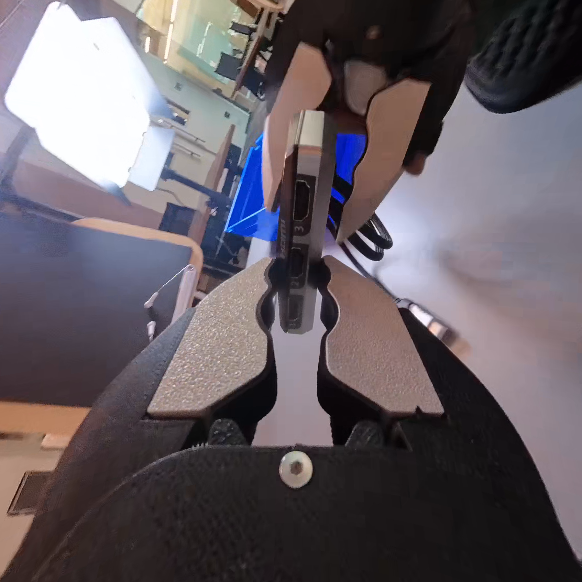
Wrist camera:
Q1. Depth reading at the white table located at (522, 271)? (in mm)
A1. about 188 mm

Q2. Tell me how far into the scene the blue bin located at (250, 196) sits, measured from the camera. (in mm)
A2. about 631 mm

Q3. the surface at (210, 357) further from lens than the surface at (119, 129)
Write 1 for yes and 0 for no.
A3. 0

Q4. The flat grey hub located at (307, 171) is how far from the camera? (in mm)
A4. about 90 mm

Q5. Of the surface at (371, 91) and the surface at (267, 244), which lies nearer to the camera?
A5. the surface at (371, 91)

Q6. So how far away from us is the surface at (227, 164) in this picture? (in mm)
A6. about 2136 mm

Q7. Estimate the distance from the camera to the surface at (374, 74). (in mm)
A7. about 146 mm

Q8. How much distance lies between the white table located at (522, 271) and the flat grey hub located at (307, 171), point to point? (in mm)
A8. about 186 mm

